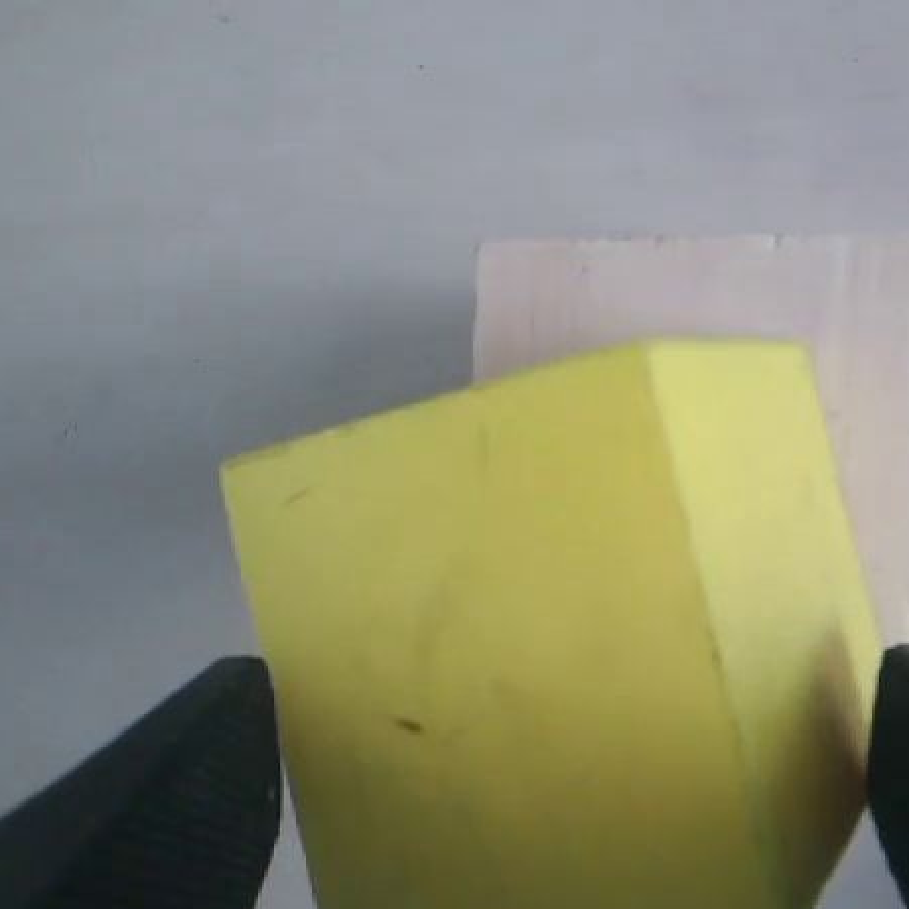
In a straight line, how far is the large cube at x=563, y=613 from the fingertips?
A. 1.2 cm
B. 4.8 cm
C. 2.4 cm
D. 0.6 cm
C
